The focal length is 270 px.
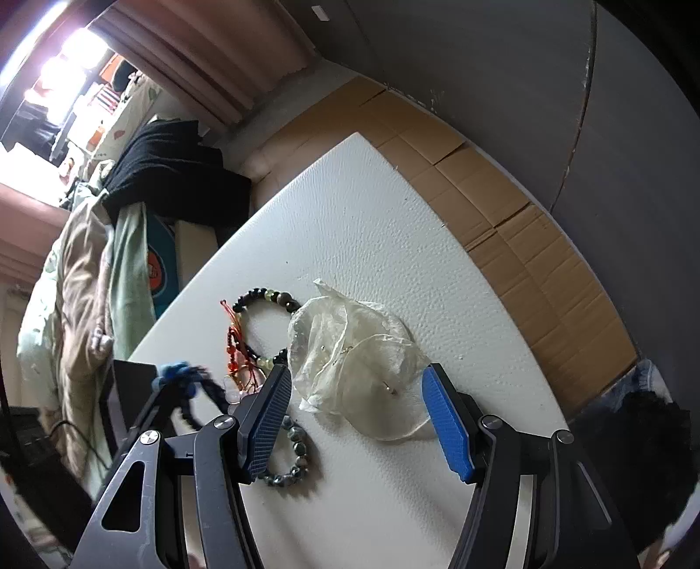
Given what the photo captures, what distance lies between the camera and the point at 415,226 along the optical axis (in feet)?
0.487

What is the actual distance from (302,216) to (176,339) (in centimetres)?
18.5

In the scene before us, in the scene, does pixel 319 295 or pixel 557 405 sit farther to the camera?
pixel 319 295

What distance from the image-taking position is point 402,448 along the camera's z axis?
0.127 m

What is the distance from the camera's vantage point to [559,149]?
1.065 feet

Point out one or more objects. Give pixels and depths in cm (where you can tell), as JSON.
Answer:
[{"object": "grey bead bracelet", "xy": [293, 460]}, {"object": "crumpled translucent bag", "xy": [350, 342], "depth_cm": 13.0}]

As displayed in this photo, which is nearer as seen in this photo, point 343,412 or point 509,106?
point 343,412

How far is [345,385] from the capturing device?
5.24 inches

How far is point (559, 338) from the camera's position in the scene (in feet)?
1.439

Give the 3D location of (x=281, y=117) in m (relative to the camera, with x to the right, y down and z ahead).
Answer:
(-0.342, -0.860, 1.014)

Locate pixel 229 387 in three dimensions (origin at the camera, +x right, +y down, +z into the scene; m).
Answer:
(-0.090, 0.062, 0.174)

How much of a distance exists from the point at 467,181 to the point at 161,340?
0.706 meters

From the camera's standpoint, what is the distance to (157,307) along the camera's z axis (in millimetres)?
448

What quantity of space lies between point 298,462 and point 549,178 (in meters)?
0.632

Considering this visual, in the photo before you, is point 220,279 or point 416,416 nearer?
point 416,416

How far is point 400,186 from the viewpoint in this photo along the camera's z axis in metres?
0.157

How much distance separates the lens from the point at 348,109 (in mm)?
841

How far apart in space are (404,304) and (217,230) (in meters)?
0.883
